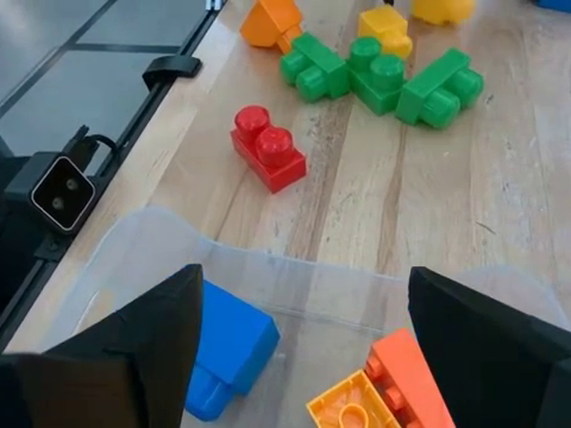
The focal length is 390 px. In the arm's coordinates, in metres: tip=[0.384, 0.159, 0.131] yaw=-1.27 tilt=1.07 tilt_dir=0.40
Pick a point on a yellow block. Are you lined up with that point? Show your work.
Yellow block: at (383, 25)
Going straight down, the gripper lands at: (329, 381)
Offset right in the picture ~ 0.076 m
Offset up in the picture ~ 0.288 m
Picture right, in the arm's axes = (cos(yaw), sin(yaw)) = (cos(-1.27), sin(-1.27)) = (0.296, -0.955)
Picture up, in the arm's axes = (-sin(yaw), cos(yaw)) = (0.955, 0.296)
Move = offset right * picture right + offset up * picture up = 0.076 * (0.296, -0.955) + 0.288 * (0.955, 0.296) = (0.298, 0.013) m
Goal = tip + move = (0.384, 0.159) + (0.298, 0.013) = (0.682, 0.172) m
Length of the move = sqrt(0.298**2 + 0.013**2) = 0.298 m
Lined up (within 0.02 m)? 0.298 >= 0.02, so no
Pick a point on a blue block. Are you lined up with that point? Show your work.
Blue block: at (238, 333)
Going straight down, the gripper lands at: (329, 381)
Offset right in the picture ~ -0.043 m
Offset up in the picture ~ 0.024 m
Picture right, in the arm's axes = (cos(yaw), sin(yaw)) = (cos(-1.27), sin(-1.27)) = (0.296, -0.955)
Picture up, in the arm's axes = (-sin(yaw), cos(yaw)) = (0.955, 0.296)
Move = offset right * picture right + offset up * picture up = -0.043 * (0.296, -0.955) + 0.024 * (0.955, 0.296) = (0.010, 0.048) m
Goal = tip + move = (0.384, 0.159) + (0.010, 0.048) = (0.394, 0.207) m
Length of the move = sqrt(0.010**2 + 0.048**2) = 0.049 m
Lined up (within 0.02 m)? 0.049 >= 0.02, so no
